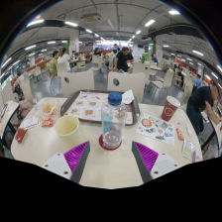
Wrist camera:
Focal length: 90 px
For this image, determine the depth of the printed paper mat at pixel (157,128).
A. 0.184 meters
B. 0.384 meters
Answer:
B
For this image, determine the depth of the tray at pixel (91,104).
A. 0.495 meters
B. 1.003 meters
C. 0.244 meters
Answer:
A
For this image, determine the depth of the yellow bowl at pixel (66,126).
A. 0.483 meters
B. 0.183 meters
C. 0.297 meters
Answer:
C
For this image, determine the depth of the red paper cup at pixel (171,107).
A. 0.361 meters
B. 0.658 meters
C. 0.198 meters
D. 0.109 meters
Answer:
A
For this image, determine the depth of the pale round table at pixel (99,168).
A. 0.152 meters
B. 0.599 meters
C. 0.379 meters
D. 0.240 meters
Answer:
D
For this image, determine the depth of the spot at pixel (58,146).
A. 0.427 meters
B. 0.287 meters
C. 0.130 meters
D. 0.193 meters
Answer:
B
